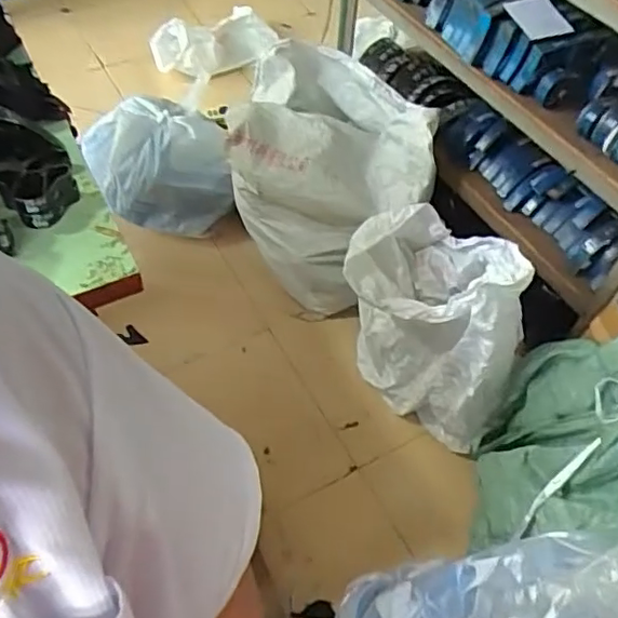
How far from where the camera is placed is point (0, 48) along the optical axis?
1.237 meters

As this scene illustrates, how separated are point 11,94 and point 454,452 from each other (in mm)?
1291

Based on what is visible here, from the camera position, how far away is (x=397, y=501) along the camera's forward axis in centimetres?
160.7

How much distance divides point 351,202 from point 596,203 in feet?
1.916

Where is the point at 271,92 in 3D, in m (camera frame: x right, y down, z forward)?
(-0.101, -0.584, 1.718)

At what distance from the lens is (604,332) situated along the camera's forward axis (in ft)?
4.141

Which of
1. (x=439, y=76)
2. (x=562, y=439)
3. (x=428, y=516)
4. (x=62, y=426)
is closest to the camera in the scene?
(x=62, y=426)

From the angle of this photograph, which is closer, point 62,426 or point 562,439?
point 62,426

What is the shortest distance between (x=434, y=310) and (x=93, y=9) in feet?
5.396

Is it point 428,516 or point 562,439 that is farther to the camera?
point 428,516

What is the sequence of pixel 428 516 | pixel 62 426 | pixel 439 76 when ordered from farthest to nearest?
1. pixel 439 76
2. pixel 428 516
3. pixel 62 426

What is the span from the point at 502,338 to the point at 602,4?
65.2cm

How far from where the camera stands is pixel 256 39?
2408 millimetres

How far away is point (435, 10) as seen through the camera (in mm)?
1506

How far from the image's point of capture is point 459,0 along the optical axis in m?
1.449

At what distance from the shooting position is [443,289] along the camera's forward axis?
1.622m

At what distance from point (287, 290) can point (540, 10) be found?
95.0 centimetres

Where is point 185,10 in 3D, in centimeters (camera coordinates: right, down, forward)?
(-48.3, -116.6, 248.5)

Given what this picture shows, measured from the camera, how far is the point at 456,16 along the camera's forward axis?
4.724ft

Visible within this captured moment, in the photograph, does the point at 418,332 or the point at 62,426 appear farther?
the point at 418,332

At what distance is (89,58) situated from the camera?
2.208 metres

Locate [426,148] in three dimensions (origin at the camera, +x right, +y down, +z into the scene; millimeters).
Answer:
(294, -403, 1600)

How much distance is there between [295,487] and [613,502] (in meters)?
0.727
